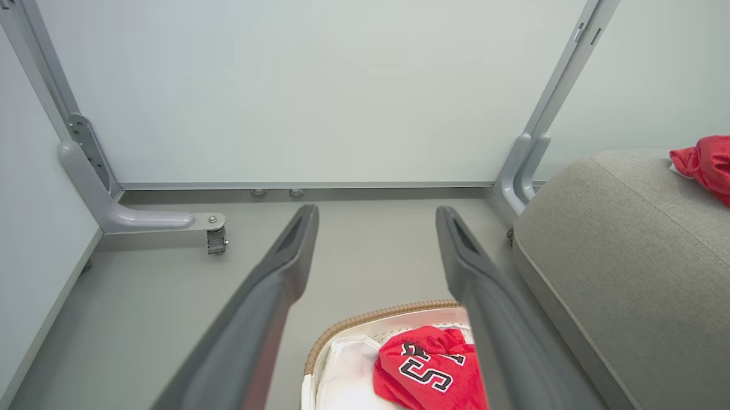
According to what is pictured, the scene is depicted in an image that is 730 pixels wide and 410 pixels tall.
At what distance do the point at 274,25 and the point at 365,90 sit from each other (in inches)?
7.90

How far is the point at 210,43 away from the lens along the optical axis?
1.666 ft

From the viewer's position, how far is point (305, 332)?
1.722 feet

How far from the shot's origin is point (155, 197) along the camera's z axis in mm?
728

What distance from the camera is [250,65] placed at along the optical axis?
541 millimetres

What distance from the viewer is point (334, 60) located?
1.850 feet

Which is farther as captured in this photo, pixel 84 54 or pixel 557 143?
pixel 557 143

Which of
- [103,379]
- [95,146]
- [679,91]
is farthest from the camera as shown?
[679,91]

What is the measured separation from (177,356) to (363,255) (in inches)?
15.83

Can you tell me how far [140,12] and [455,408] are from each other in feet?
2.47

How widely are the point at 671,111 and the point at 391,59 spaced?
869 millimetres

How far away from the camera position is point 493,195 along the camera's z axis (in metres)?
0.94

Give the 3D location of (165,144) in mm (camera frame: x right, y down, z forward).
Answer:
(-409, -124, 600)

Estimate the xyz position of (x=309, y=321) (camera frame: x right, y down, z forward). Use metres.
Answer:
(-0.104, 0.221, 0.542)

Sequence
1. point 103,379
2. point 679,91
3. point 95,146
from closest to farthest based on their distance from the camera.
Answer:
point 103,379 → point 95,146 → point 679,91

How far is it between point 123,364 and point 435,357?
49.3 centimetres

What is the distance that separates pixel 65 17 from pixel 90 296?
47.5cm

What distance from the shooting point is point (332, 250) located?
0.68 m

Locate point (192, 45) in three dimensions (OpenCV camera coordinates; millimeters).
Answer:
(-295, -275, 504)

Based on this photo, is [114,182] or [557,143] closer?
[114,182]

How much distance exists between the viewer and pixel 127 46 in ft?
1.59

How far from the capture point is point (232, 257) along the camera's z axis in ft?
2.06

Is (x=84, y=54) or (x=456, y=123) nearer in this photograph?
(x=84, y=54)
